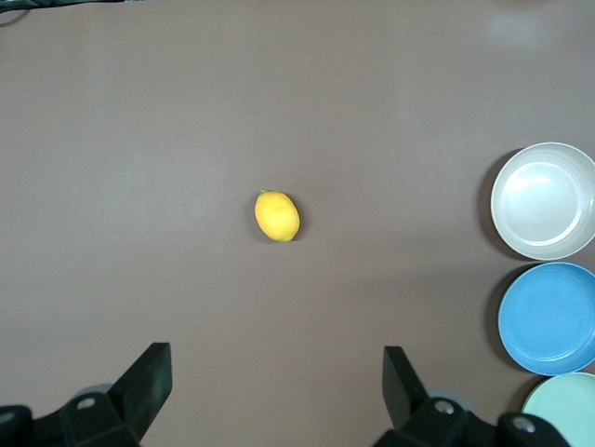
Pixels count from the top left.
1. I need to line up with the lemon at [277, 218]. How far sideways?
Close to 26mm left.
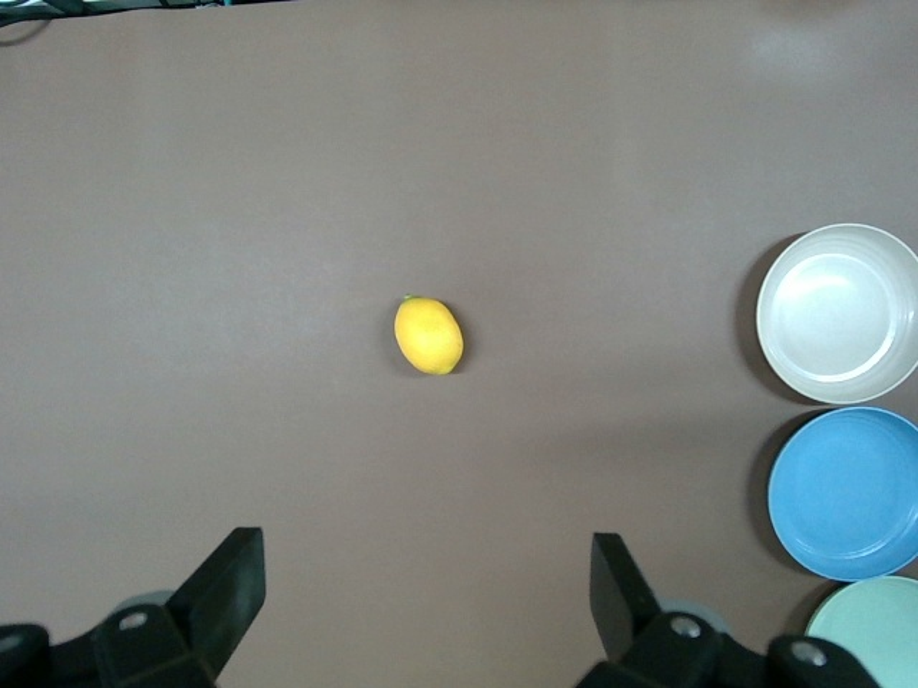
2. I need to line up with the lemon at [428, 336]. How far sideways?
Close to 26mm left.
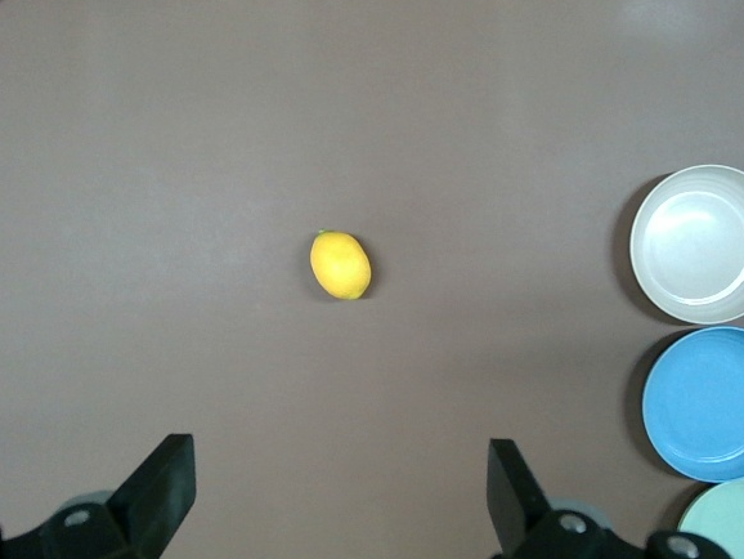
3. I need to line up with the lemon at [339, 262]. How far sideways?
Close to 29mm left.
